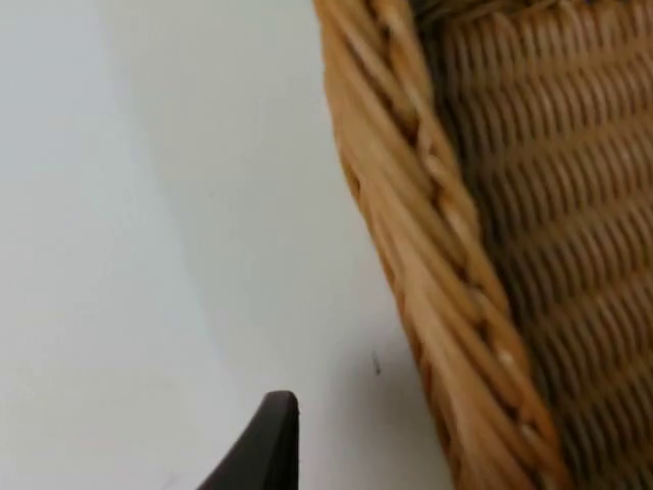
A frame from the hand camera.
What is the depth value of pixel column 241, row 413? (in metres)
0.164 metres

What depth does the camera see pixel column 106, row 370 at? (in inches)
6.1 inches

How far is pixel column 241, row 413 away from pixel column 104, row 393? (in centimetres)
3.4 centimetres

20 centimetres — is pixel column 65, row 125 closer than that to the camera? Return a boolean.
True

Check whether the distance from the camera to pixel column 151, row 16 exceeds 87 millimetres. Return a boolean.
True

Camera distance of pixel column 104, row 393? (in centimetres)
15.4 centimetres

